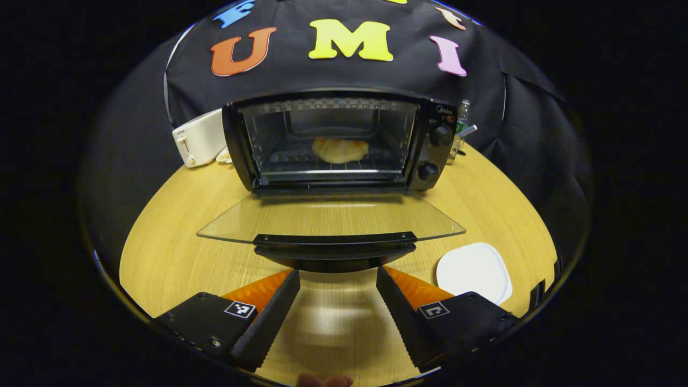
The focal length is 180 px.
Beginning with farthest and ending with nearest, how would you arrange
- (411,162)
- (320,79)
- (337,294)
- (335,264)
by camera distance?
1. (320,79)
2. (411,162)
3. (337,294)
4. (335,264)

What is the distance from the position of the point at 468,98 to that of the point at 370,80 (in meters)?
0.482

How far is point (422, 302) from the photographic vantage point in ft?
0.256

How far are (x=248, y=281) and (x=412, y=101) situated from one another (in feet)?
1.062

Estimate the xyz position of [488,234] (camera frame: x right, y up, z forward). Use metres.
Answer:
(0.239, -0.067, 0.201)

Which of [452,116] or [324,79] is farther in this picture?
[324,79]

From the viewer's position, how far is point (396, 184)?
0.852 ft

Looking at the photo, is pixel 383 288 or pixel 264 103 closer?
pixel 383 288

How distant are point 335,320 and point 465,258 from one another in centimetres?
18.0

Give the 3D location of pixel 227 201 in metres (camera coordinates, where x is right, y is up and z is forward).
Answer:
(-0.217, -0.007, 0.271)

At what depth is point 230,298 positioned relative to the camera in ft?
0.243

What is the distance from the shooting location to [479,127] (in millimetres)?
588

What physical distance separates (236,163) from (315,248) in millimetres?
206

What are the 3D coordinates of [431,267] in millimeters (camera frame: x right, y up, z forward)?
(109, -97, 174)

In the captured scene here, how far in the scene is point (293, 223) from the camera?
0.236 m

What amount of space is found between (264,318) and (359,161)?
10.74 inches

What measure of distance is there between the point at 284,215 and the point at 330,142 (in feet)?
0.518

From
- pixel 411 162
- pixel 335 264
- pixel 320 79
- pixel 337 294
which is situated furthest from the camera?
pixel 320 79

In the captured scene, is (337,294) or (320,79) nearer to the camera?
(337,294)

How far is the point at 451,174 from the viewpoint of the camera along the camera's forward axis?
333mm

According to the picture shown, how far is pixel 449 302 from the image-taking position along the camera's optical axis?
0.215 ft

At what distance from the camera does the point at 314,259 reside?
0.108 m

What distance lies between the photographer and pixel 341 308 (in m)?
0.143
